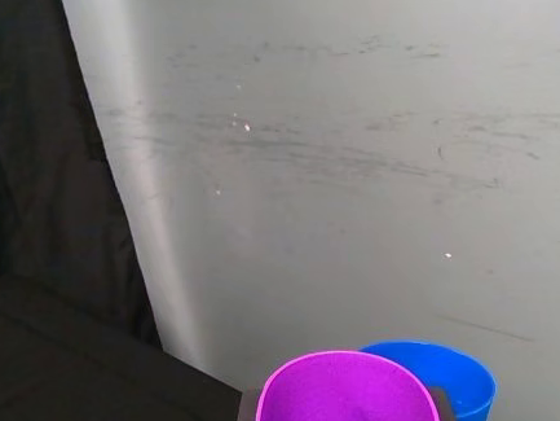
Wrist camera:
From the lens, point (229, 165) is about 82.8 cm away.
The range from the camera to point (476, 205) is 57.6 cm.
Of point (391, 303) and point (202, 222), the one with the larger depth is point (202, 222).
